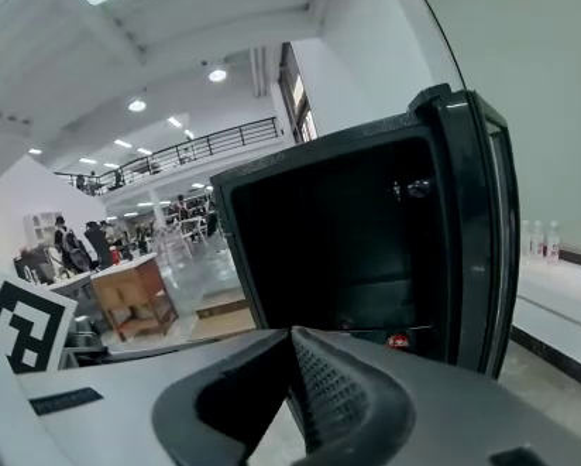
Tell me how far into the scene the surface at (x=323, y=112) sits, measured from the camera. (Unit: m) Around 2.817 metres.
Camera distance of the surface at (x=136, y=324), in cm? 199.0 centimetres, roughly.
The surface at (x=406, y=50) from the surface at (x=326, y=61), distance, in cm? Looks like 149.0 centimetres.
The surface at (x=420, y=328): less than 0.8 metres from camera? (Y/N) Y
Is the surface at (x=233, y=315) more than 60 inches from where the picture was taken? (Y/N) Y
